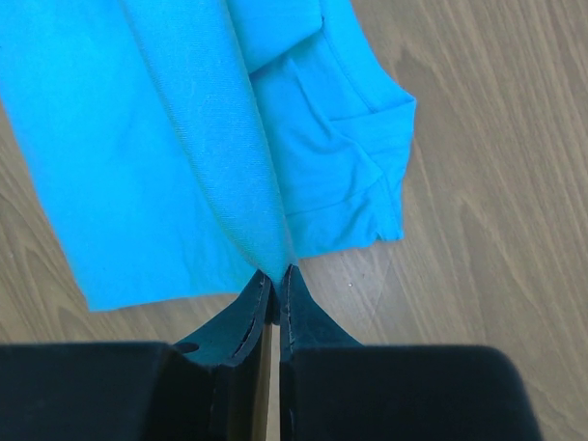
Operator: So how far away from us is the spot at pixel (x=368, y=284) in this picture? [centimeters] Number only.
Robot: 26.3
Operator: Estimate the camera's range to the spot at pixel (x=234, y=194). [centimeters] Number only.
Robot: 12.7
Operator: What depth does the camera see the spot at pixel (x=449, y=162) at? [centimeters] Number only.
Robot: 25.3
Operator: camera to the spot at pixel (x=48, y=37) distance pls
[centimeters] Number only.
Robot: 20.1
Operator: Depth of the spot at pixel (x=116, y=289) from the viewer? [centimeters] Number only.
Robot: 24.4
